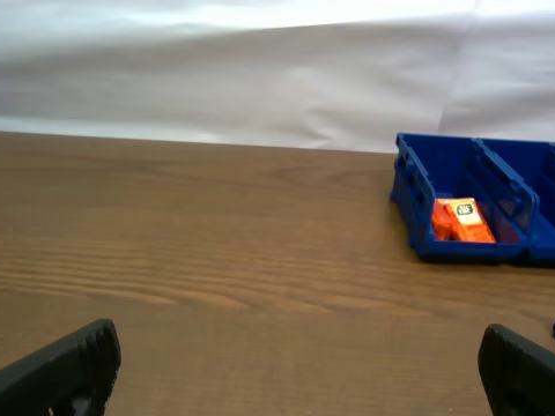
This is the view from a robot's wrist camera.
Q1. Could you figure out which of the orange candy at <461, 220> and the spot at <296, 310> is farther away?
A1. That would be the orange candy at <461, 220>.

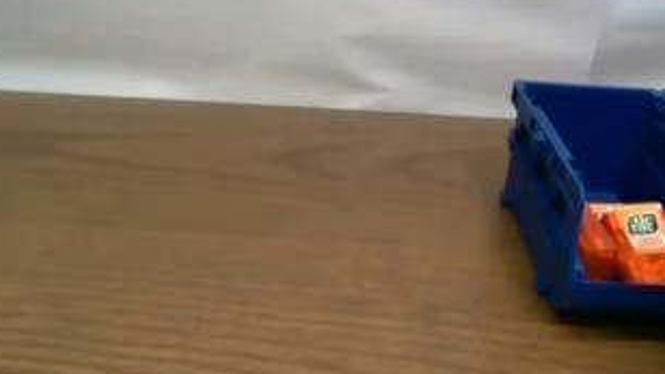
Q2. Could you figure out which of the spot at <555, 366> and the spot at <350, 33> is farther away?
A2. That would be the spot at <350, 33>.

